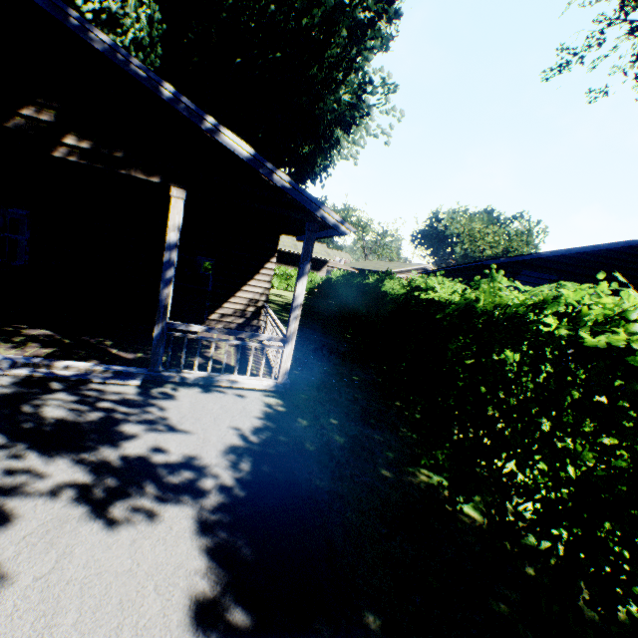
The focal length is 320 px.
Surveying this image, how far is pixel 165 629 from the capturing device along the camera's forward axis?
7.48 ft

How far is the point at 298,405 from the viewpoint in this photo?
253 inches

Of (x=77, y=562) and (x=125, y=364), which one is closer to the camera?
(x=77, y=562)

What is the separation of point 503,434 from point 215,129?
581 centimetres

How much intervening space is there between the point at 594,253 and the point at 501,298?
42.7 ft

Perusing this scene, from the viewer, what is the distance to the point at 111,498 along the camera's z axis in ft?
10.8

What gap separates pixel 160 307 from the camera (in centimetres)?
592

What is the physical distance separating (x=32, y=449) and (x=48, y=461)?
13.2 inches

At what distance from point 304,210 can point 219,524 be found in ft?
17.2

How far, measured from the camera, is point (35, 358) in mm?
5641

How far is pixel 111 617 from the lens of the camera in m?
2.28

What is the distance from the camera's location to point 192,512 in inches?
131

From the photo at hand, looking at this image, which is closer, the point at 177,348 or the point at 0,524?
the point at 0,524

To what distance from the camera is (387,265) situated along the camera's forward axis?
49.8 m

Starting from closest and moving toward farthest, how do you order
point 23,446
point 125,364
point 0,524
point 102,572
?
point 102,572
point 0,524
point 23,446
point 125,364

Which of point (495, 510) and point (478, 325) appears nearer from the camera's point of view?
point (495, 510)

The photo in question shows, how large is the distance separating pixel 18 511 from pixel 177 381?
327 cm

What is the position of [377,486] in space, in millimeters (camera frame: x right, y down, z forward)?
(800, 2304, 4375)

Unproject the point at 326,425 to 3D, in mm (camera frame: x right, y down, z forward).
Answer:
(137, 1944, 5840)

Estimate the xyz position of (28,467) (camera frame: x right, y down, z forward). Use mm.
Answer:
(-3160, 1610, 3469)

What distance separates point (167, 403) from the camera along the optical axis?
5.44 metres

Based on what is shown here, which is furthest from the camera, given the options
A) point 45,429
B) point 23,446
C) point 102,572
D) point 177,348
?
point 177,348

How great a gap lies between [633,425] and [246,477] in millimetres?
3794
